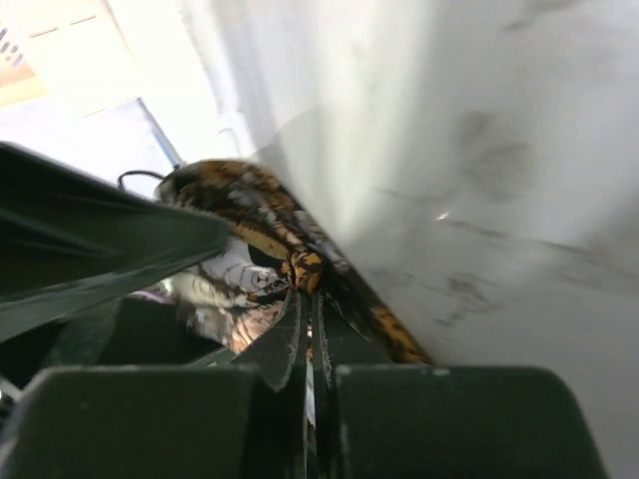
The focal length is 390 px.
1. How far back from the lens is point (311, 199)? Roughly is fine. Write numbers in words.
one hundred twenty-nine millimetres
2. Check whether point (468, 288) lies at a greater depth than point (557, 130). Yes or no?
yes
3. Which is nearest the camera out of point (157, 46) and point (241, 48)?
point (241, 48)
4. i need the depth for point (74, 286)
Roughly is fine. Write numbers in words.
one hundred eight millimetres
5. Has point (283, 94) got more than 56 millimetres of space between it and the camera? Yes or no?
yes
